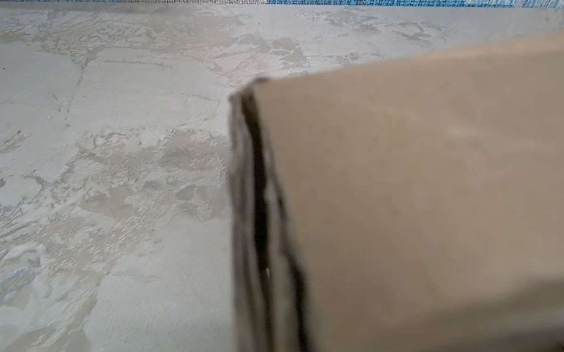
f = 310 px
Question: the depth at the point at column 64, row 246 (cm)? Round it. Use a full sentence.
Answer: The distance between the lens and the point at column 64, row 246 is 19 cm.

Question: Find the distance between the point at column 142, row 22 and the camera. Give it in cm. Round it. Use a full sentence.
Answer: From the viewpoint of this photo, the point at column 142, row 22 is 37 cm away.

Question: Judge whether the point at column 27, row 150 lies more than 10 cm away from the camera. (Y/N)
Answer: Y

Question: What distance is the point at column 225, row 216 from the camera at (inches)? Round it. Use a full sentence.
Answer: The point at column 225, row 216 is at a depth of 8 in.

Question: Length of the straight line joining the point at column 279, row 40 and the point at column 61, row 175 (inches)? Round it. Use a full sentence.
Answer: The distance from the point at column 279, row 40 to the point at column 61, row 175 is 10 in.

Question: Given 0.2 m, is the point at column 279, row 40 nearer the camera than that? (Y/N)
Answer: N

